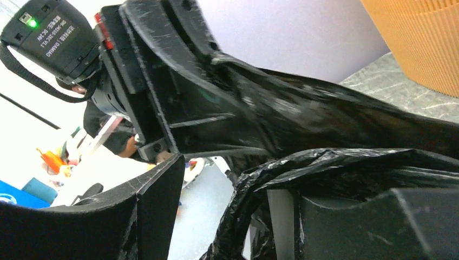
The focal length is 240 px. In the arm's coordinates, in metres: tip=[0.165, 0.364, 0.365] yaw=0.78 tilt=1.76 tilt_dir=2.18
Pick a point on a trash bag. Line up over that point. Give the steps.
Trash bag: at (346, 173)
Going straight down, the gripper lands at: (224, 158)
Error right in the image ~ 0.060 m
Error up in the image ~ -0.044 m
Image right, in the arm's axes = (cos(yaw), sin(yaw)) = (cos(0.78), sin(0.78)) = (0.711, 0.703)
Image up, in the arm's axes = (-sin(yaw), cos(yaw)) = (-0.703, 0.711)
Move = error right * image right + error up * image up = 0.060 * (0.711, 0.703) + (-0.044) * (-0.703, 0.711) = (0.074, 0.011) m
New position = tip + move = (0.165, 0.364) + (0.074, 0.011) = (0.239, 0.375) m
Distance to move = sqrt(0.074**2 + 0.011**2) = 0.075 m
Lined up before moving (within 0.02 m)? 0.075 >= 0.02, so no
